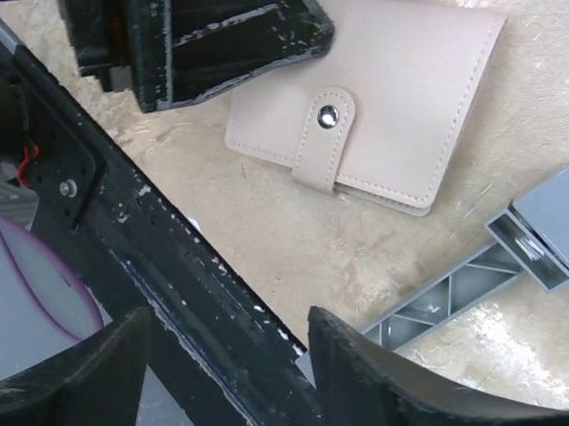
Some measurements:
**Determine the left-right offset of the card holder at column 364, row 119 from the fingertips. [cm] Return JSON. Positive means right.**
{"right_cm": 5.6}

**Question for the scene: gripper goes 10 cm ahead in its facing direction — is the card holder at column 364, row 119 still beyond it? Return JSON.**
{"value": false}

